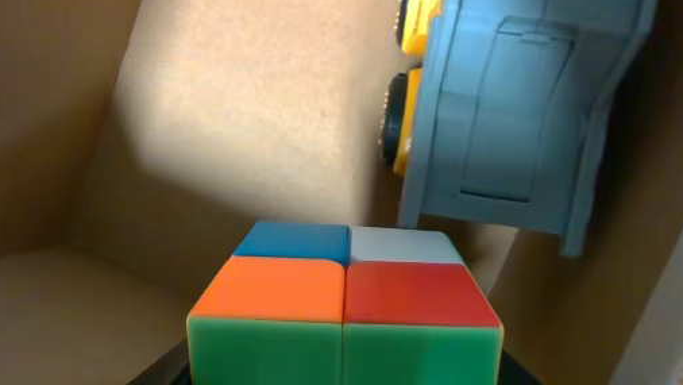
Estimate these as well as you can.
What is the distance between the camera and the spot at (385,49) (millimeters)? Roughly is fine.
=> 178 mm
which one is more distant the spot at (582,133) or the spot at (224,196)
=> The spot at (224,196)
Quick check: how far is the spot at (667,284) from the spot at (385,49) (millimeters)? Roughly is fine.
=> 130 mm
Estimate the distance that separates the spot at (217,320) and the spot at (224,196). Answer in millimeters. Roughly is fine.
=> 124 mm
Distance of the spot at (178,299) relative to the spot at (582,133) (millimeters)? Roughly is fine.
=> 165 mm
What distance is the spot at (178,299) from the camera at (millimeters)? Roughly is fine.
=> 189 mm
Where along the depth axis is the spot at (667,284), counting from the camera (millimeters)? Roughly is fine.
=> 80 mm
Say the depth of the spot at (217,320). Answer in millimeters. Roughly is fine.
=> 68 mm
